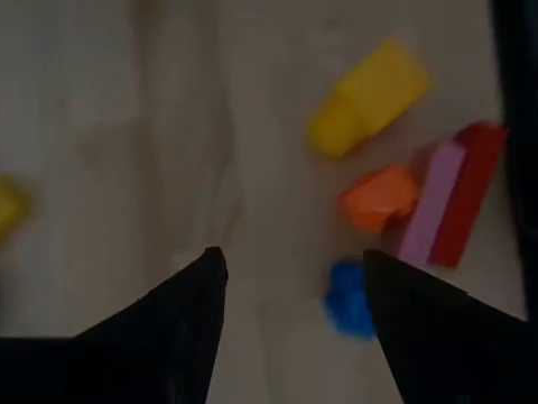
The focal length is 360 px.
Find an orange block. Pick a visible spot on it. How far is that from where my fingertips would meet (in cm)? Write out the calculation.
Where the fingertips would meet: at (300, 269), depth ≈ 11.0 cm
Orange block: at (380, 198), depth ≈ 18.1 cm
Ahead = object depth − fingertip depth = 18.1 − 11.0 = 7.1 cm
Right of the fingertips ≈ 4.6 cm
Down from the fingertips ≈ -2.3 cm
Straight-line distance = √(ahead² + right² + down²) = √(7.1² + 4.6² + (-2.3)²) = 8.8 cm
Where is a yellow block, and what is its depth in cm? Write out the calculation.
Position in the image: (368, 98)
Edges: (343, 76), (384, 127)
Span in the image = √((384 − 343)² + (127 − 76)²) = 65 px
True span ≈ 3.2 cm
Distance = focal length × true span / span in the image = 360 × 3.2 / 65 = 17.7 cm
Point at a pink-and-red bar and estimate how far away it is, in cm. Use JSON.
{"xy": [452, 196], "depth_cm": 18.5}
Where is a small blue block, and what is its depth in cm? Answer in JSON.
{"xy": [351, 296], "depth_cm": 17.6}
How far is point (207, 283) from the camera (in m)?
0.081
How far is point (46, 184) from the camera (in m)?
0.215
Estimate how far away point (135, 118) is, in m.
0.213
